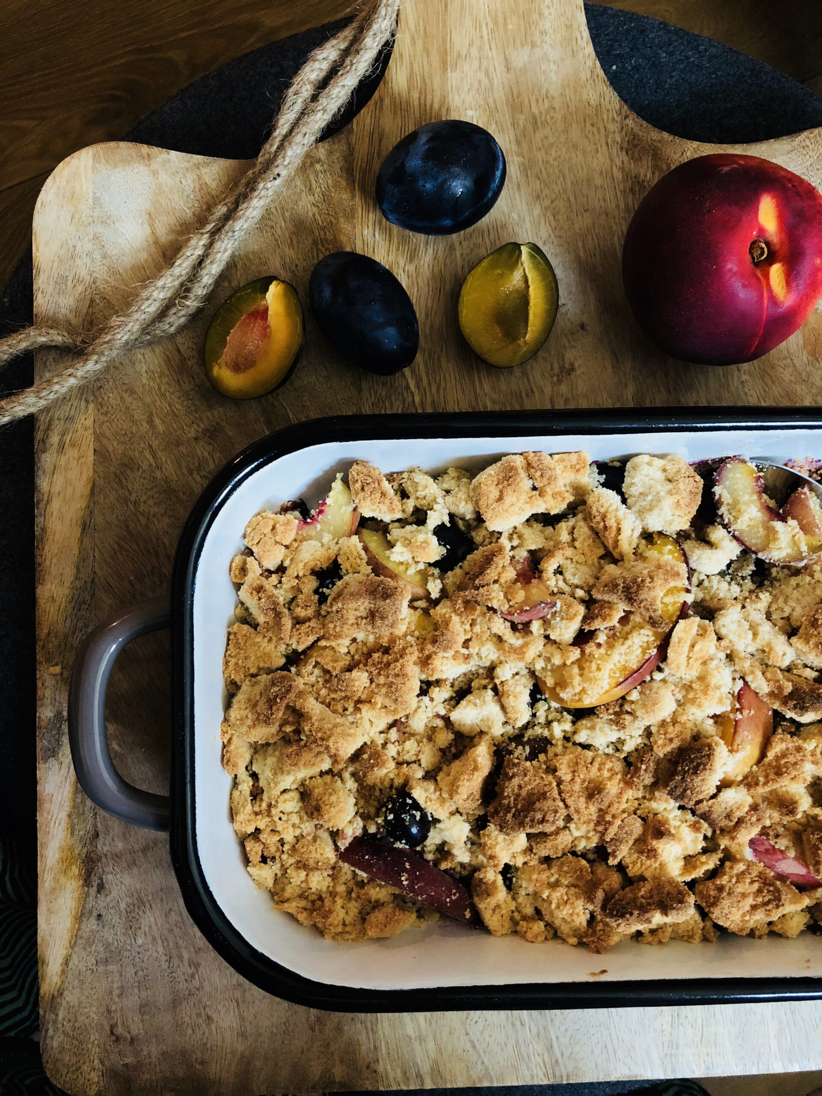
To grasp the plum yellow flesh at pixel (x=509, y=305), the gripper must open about 3 cm.
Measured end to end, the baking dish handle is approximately 6 cm.
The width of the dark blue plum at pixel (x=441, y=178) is 4 cm.
